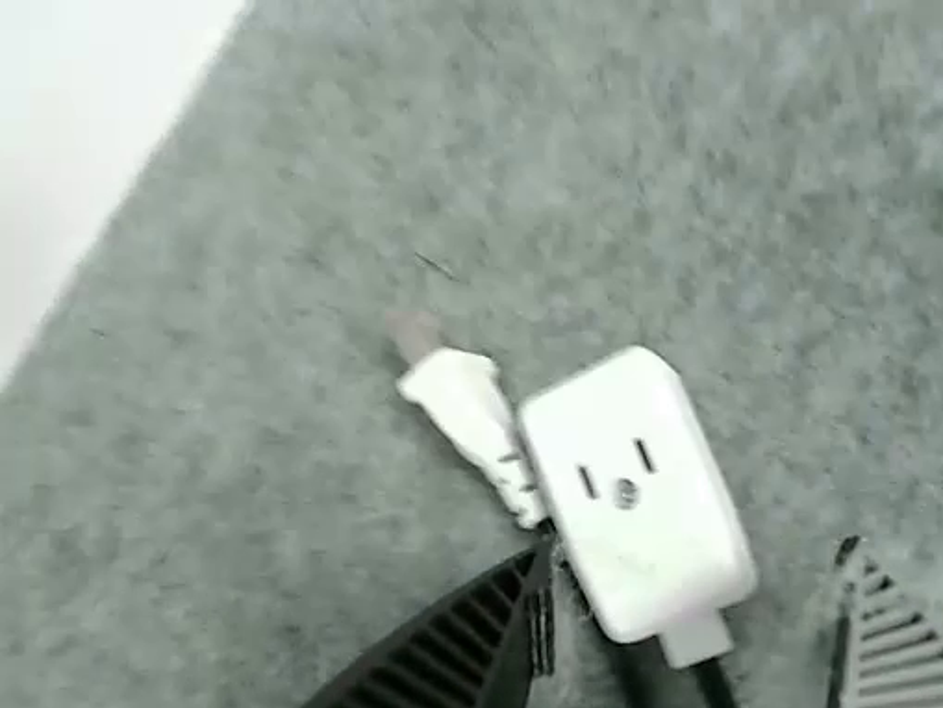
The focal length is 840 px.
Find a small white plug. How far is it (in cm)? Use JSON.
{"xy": [447, 380], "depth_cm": 17.2}
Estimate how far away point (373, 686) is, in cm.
9.6
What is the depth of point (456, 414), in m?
0.17
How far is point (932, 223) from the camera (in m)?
0.15
